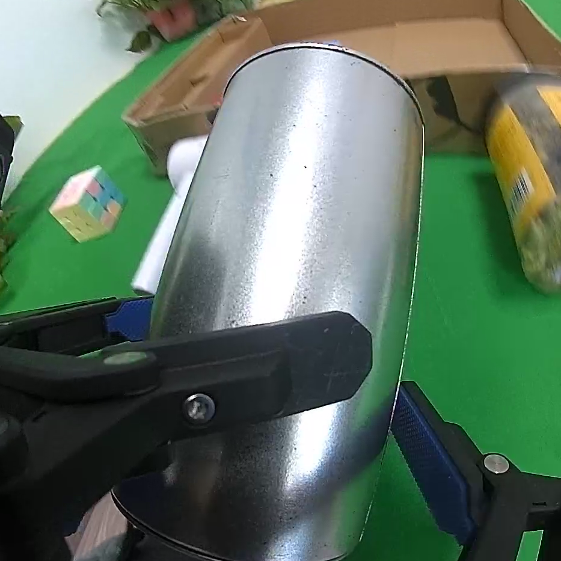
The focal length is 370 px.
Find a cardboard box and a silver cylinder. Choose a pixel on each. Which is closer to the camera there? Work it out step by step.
Cardboard box: pixel (451, 36), depth: about 34.3 cm
Silver cylinder: pixel (300, 216), depth: about 9.0 cm
Depths: 9.0 < 34.3
Answer: silver cylinder
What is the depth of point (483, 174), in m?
0.21
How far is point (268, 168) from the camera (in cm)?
9.4
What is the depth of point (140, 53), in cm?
99.7
